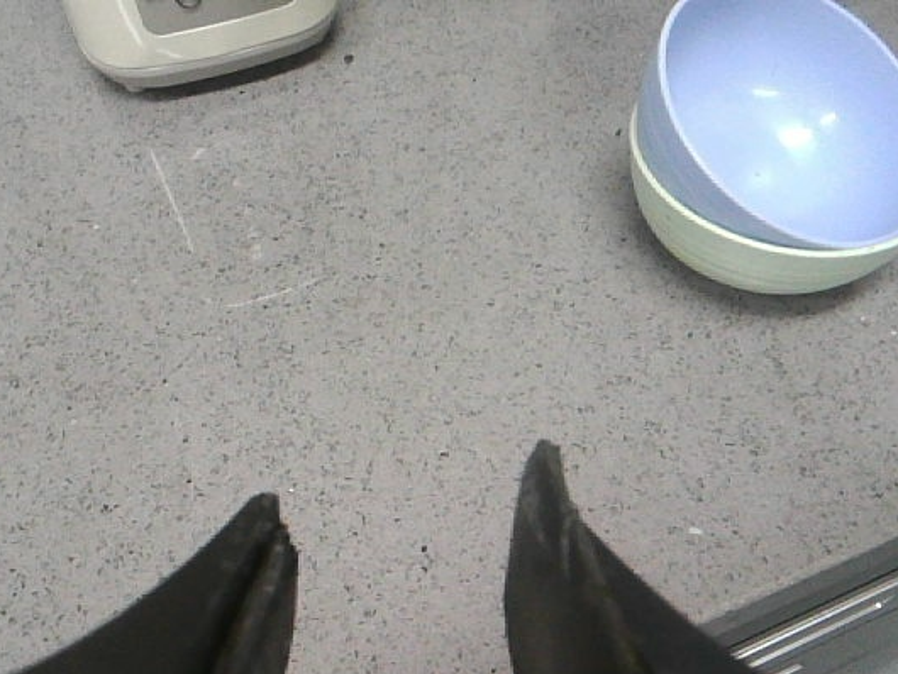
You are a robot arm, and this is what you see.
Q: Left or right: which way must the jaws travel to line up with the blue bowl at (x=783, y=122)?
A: Going by the photo, right.
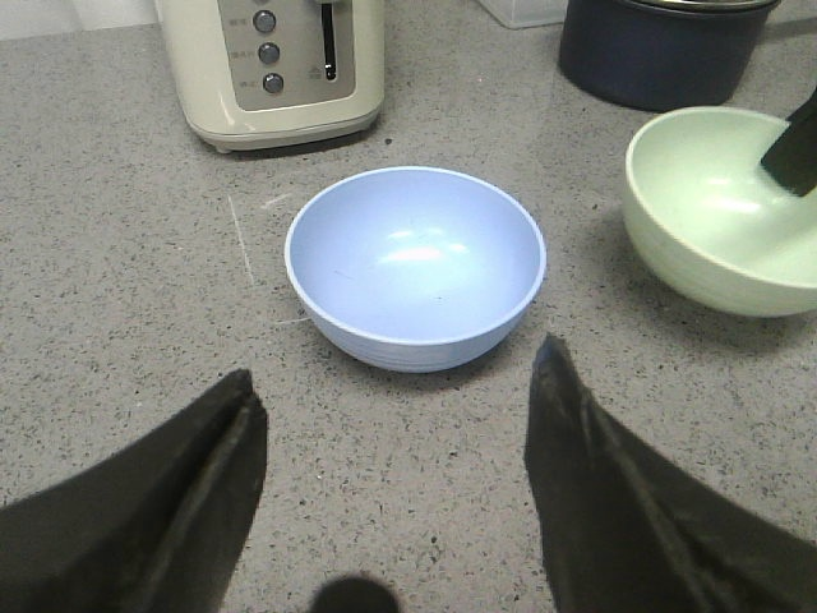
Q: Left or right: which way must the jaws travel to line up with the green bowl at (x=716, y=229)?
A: Going by the photo, right.
